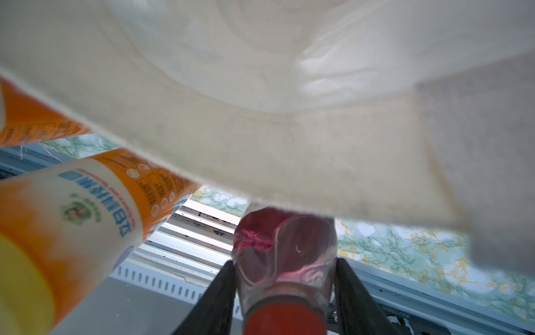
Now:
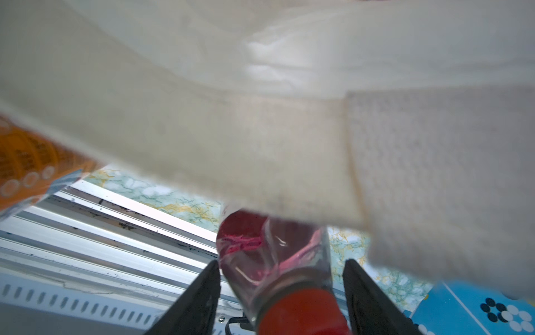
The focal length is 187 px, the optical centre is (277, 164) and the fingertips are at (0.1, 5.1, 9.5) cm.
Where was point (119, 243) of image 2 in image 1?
[215, 246]
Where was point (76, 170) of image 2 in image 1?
[186, 192]
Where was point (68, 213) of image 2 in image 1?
[181, 224]
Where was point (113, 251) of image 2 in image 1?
[212, 254]
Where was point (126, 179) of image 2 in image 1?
[214, 194]
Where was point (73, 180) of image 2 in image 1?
[185, 200]
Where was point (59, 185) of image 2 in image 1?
[178, 205]
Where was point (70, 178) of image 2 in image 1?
[183, 199]
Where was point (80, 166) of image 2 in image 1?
[188, 189]
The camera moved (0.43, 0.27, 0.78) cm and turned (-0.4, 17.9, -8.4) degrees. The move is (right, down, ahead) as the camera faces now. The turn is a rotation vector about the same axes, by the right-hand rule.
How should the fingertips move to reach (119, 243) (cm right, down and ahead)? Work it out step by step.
In image 1: (215, 246)
Lens distortion: small
Corrected for the turn = (215, 246) rotated by (0.4, -17.9, 8.4) degrees = (126, 243)
Parallax in x = 126 - 119 = 7 px, too small to triangulate
Depth ~ 22.5 cm
Right of the camera ~ -19.2 cm
Down from the camera ~ 8.9 cm
From the fingertips = (right, down, depth) - fingertips = (-19.2, 8.9, 22.5) - (0.1, 5.1, 9.5) = (-19.3, 3.8, 13.0) cm
Is that point where the fingertips would close? no
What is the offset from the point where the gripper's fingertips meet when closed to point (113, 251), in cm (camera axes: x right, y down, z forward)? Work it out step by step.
In image 1: (212, 254)
Lens distortion: small
Corrected for the turn = (212, 254) rotated by (0.4, -17.9, 8.4) degrees = (120, 253)
Parallax in x = 120 - 113 = 7 px, too small to triangulate
Depth ~ 22.5 cm
Right of the camera ~ -19.9 cm
Down from the camera ~ 9.9 cm
From the fingertips = (right, down, depth) - fingertips = (-19.9, 9.9, 22.5) - (0.1, 5.1, 9.5) = (-20.0, 4.8, 13.0) cm
Is that point where the fingertips would close? no
